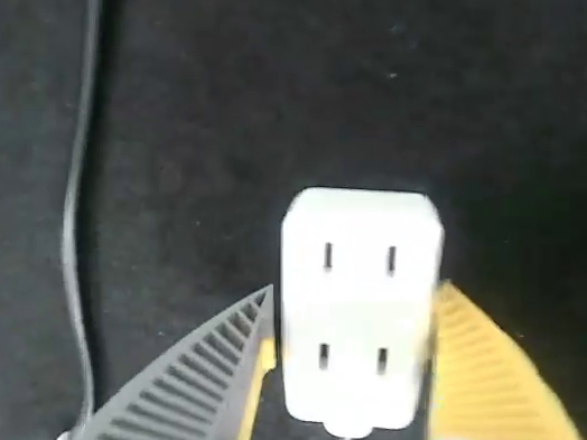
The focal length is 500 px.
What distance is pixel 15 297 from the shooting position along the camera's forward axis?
7.17 inches

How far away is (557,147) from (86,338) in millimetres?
160

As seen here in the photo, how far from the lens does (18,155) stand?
0.170 meters

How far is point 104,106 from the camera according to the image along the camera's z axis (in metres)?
0.162

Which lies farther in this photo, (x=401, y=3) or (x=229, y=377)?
(x=401, y=3)

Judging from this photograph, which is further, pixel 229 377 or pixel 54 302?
pixel 54 302

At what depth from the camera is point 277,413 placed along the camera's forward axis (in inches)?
6.47

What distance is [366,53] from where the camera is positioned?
0.451 ft

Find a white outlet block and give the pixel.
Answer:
[362, 242]

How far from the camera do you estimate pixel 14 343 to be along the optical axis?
0.611 feet

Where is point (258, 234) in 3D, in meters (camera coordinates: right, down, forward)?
(-0.011, 0.005, 0.158)

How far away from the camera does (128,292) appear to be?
0.556 feet

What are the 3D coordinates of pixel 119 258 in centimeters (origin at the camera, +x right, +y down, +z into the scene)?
(-5.7, 1.2, 16.9)

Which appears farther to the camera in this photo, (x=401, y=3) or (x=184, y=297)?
(x=184, y=297)

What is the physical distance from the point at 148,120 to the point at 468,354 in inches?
4.52

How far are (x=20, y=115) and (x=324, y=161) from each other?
100mm

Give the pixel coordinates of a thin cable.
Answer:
(77, 185)

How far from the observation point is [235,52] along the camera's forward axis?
5.83 inches
